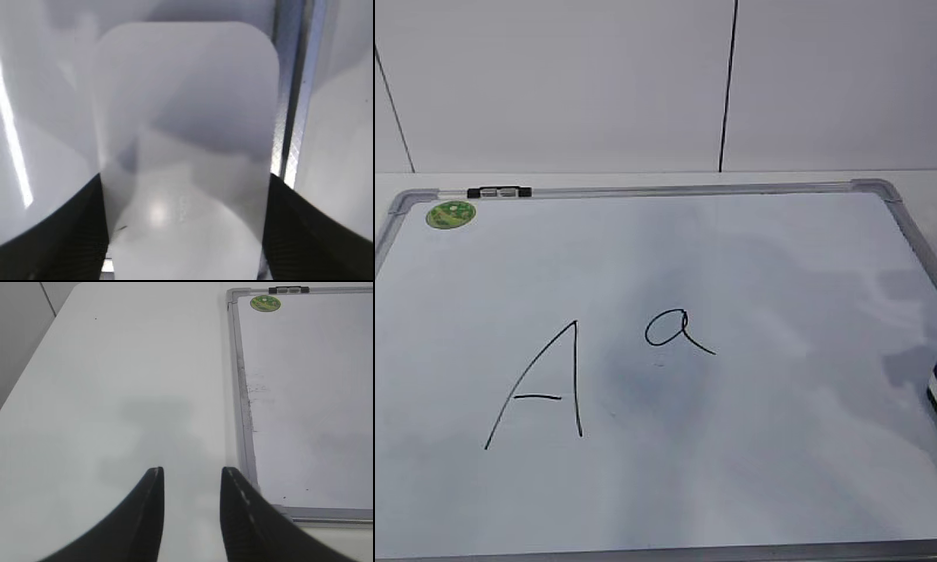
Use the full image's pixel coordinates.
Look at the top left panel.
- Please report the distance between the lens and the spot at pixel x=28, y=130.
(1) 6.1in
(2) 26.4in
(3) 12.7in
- 1
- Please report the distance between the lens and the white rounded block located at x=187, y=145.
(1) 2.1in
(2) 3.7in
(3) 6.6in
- 2
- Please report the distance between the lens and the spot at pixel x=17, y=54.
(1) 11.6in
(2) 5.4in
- 2
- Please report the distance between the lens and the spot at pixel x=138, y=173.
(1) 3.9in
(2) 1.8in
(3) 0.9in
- 1
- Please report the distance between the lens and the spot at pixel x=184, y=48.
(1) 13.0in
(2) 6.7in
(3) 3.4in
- 3
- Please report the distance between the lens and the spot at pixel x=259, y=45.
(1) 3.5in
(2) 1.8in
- 1
